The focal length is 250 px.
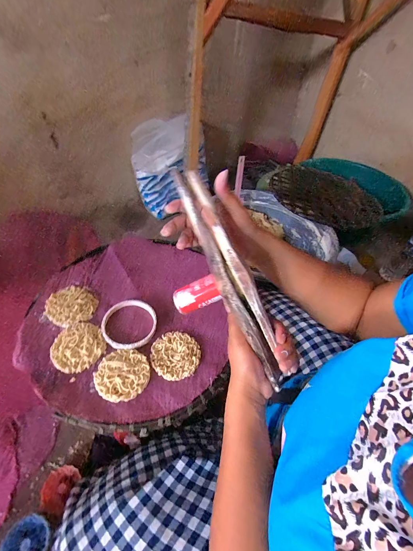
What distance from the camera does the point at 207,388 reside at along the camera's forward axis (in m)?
0.356

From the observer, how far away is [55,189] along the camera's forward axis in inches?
32.95

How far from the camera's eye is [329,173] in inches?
38.37

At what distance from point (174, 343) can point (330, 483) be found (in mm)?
260

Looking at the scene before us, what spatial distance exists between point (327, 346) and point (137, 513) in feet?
1.244

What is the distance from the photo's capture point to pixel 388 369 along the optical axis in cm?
22.5

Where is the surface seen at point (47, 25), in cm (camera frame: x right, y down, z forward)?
(-39.4, -61.7, 61.2)

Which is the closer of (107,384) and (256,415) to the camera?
(256,415)

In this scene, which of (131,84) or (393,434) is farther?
(131,84)

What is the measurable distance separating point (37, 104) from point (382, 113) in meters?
1.124

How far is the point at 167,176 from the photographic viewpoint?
91.0cm

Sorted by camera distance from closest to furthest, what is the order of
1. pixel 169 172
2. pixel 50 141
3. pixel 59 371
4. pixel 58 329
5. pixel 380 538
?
pixel 380 538, pixel 59 371, pixel 58 329, pixel 50 141, pixel 169 172

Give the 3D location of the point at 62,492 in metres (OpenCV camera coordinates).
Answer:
(-0.247, 0.374, 0.423)

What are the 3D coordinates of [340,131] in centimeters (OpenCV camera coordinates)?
(57.9, -62.0, 107.2)

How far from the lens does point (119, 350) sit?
380mm

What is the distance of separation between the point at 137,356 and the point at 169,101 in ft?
2.686

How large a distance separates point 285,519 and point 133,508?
222 mm

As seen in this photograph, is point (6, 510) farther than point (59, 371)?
Yes

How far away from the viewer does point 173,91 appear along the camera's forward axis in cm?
77.7

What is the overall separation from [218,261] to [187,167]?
2.418 feet

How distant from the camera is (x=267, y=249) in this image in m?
0.343

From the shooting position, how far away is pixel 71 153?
2.618ft

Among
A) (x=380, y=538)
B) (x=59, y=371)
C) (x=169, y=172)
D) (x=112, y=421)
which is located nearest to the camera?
(x=380, y=538)
